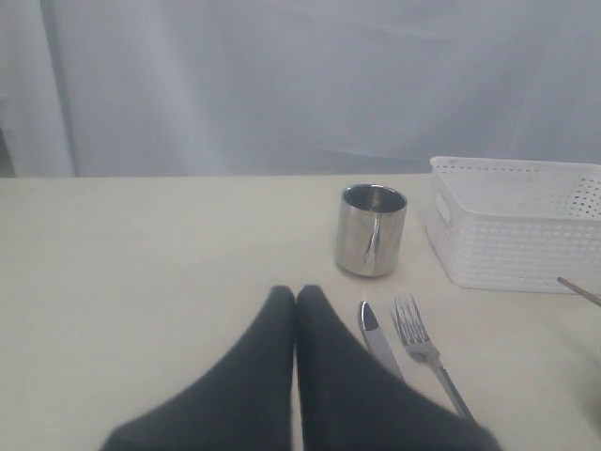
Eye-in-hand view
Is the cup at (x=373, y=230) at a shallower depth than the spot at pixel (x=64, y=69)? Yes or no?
Yes.
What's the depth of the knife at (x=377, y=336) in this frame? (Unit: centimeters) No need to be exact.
40 centimeters.
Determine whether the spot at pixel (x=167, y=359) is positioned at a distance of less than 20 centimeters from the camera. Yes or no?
No.
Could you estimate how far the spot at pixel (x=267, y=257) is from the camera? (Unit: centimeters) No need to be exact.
52 centimeters.
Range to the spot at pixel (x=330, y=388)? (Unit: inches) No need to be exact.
3 inches.
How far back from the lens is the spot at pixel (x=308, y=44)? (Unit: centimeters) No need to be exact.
82 centimeters.
